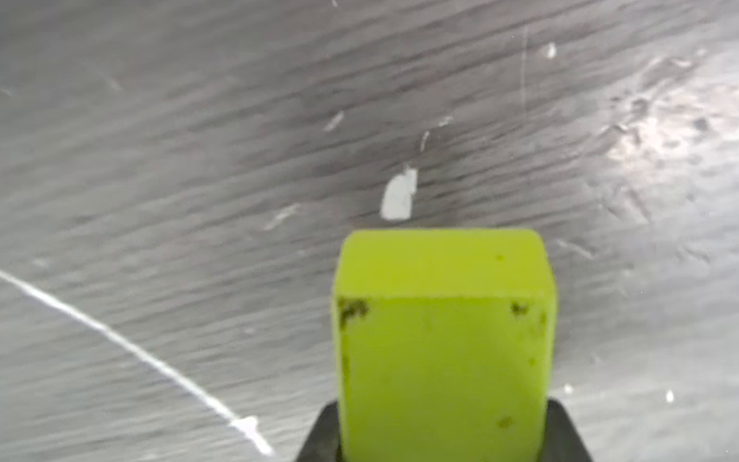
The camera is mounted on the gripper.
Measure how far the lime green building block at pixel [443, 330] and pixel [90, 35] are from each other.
Around 83 mm, point to point.

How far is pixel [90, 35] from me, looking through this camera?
102 mm, roughly.

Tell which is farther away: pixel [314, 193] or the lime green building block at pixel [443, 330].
It would be pixel [314, 193].

